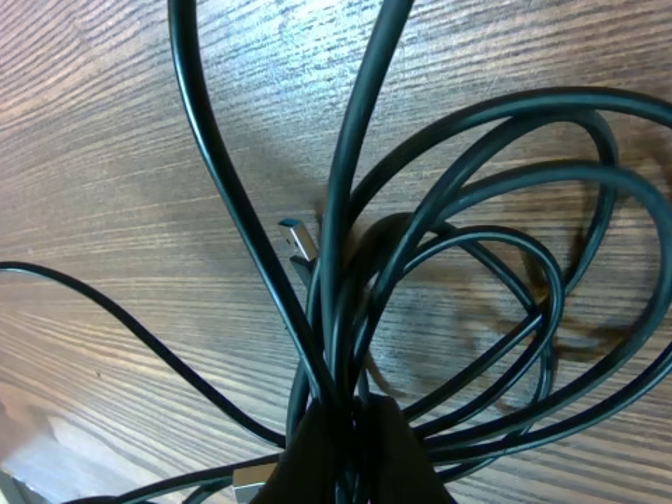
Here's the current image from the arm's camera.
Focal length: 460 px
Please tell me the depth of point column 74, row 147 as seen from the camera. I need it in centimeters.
About 21.6 centimeters from the camera.
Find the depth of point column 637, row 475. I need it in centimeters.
12.1 centimeters from the camera.
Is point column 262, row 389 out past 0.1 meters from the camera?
yes
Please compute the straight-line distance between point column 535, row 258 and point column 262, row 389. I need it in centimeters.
~14.4 centimeters
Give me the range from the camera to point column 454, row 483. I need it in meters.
Approximately 0.163 meters.
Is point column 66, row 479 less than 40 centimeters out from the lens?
no
